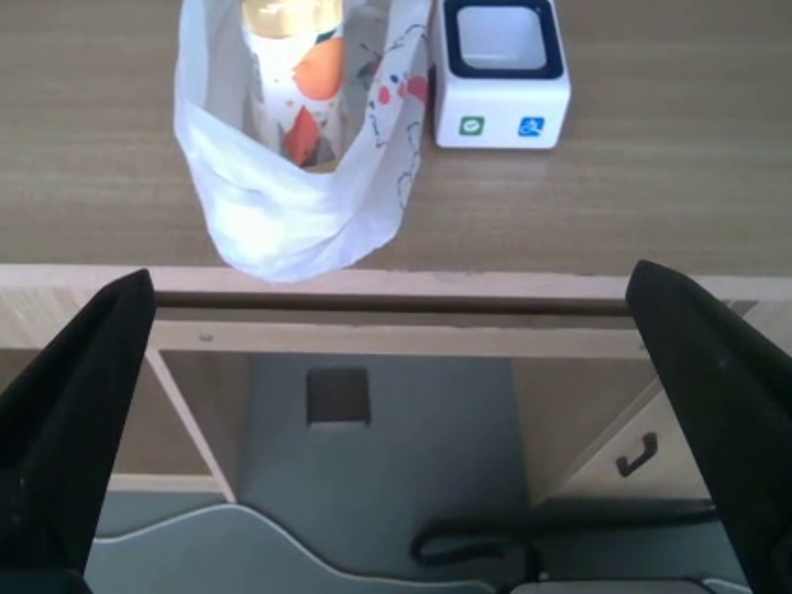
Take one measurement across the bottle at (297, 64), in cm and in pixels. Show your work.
Physical span ~ 5.6 cm
Opposite edges: (253, 66), (342, 62)
Apparent span = sqrt((342 - 253)**2 + (66 - 62)**2) = 89 px
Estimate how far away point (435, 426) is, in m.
1.117
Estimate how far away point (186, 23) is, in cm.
37.0
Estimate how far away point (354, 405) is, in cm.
112.3
